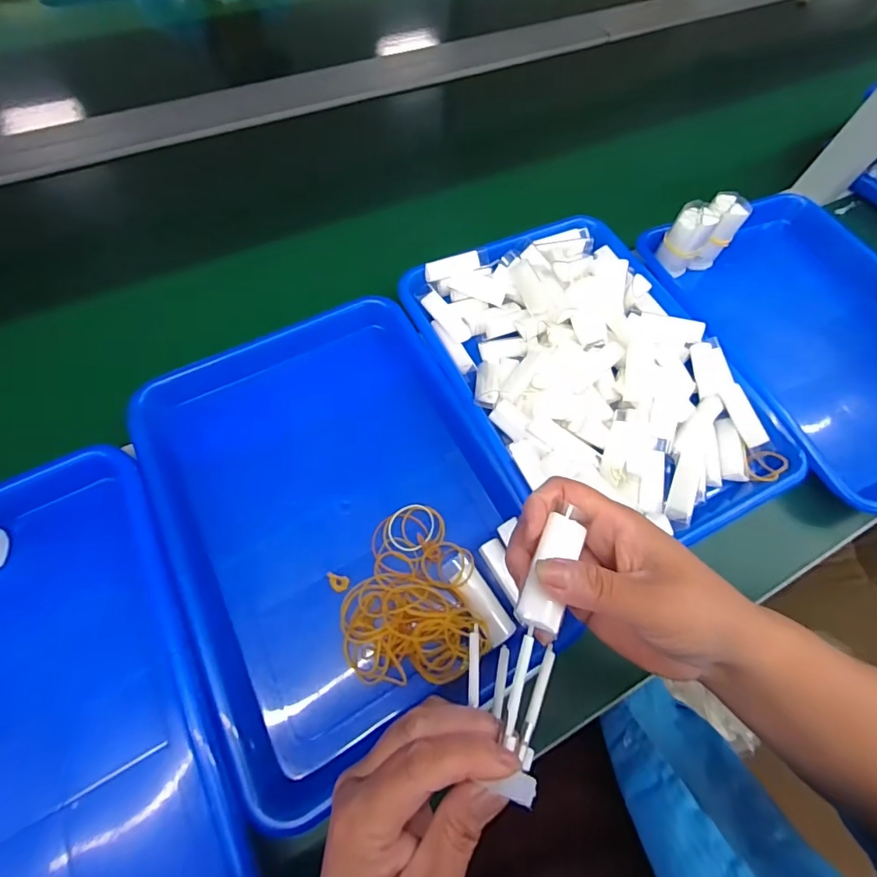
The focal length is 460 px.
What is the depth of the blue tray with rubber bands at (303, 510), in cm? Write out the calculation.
Edge pixels: (178, 370), (320, 821)
Actual span ~ 37.9 cm
Apparent span = sqrt((320 - 178)**2 + (821 - 370)**2) = 473 px
Distance = focal length * actual span / apparent span = 460 * 37.9 / 473 = 36.9 cm
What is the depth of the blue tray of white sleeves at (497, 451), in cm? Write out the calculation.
Edge pixels: (478, 249), (722, 529)
Actual span ~ 33.3 cm
Apparent span = sqrt((722 - 478)**2 + (529 - 249)**2) = 371 px
Distance = focal length * actual span / apparent span = 460 * 33.3 / 371 = 41.3 cm
